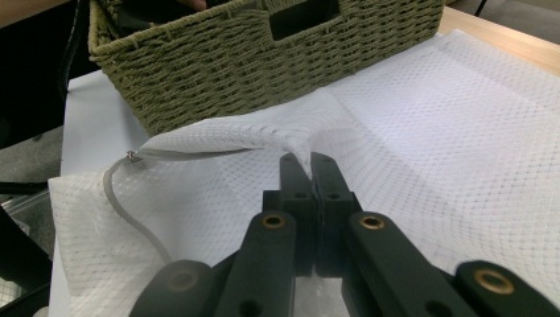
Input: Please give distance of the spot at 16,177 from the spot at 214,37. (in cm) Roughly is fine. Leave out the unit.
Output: 166
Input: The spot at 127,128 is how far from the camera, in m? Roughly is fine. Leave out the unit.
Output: 0.34
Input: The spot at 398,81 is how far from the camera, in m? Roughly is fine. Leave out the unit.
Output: 0.32
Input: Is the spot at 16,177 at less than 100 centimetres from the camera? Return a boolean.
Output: False
